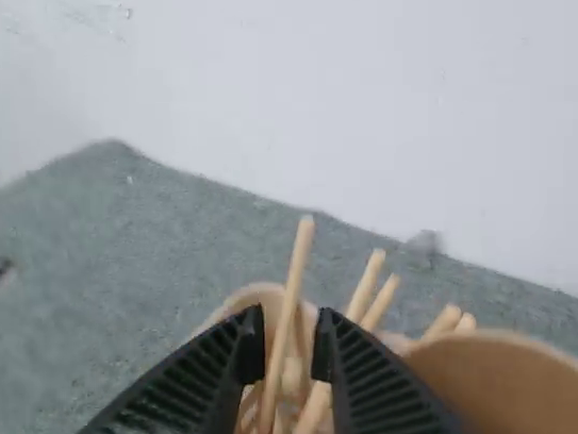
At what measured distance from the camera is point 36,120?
0.784 meters

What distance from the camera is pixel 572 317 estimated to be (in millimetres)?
416

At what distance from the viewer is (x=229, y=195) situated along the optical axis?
1.767 ft

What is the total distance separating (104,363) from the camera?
1.250 ft

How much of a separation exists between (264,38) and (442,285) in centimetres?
29.6

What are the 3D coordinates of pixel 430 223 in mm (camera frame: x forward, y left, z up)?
(491, -146, -7)

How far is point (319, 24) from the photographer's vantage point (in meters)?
0.435

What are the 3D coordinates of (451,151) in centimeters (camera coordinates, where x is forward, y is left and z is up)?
(43.4, -14.8, 6.0)

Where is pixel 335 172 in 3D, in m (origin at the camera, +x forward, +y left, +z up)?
(0.523, -0.051, 0.048)

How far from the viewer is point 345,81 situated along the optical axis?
45.3 cm

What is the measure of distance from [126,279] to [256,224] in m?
0.136

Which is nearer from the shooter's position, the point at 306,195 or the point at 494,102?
the point at 494,102

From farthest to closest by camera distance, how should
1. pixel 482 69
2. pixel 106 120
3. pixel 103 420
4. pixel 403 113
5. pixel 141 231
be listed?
1. pixel 106 120
2. pixel 141 231
3. pixel 403 113
4. pixel 482 69
5. pixel 103 420

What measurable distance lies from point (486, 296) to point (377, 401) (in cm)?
38.9

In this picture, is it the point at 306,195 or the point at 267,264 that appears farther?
the point at 306,195

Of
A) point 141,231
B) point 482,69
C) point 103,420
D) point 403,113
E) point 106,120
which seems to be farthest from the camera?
point 106,120

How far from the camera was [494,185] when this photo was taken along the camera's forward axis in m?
0.430

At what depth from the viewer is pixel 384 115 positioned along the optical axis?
45.1cm

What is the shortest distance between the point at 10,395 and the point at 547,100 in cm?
46.4

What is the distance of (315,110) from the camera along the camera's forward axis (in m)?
0.491

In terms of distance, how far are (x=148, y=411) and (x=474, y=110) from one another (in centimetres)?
38.5

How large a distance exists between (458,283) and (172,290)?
26.8 cm

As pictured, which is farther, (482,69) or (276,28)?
(276,28)
